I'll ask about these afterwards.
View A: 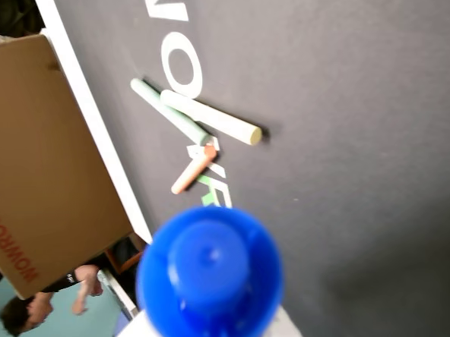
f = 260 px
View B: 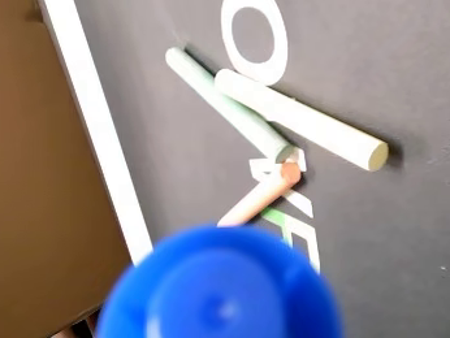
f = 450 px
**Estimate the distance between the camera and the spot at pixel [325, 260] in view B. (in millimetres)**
About 185 mm.

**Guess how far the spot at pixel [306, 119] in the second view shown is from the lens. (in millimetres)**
About 149 mm.

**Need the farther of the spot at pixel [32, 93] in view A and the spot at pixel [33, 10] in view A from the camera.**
The spot at pixel [33, 10] in view A.

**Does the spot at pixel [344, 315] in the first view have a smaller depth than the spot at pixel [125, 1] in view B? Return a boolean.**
True

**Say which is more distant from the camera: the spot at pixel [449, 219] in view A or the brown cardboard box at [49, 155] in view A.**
The brown cardboard box at [49, 155] in view A.

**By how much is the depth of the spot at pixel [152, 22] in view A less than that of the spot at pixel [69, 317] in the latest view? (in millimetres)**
399 mm.

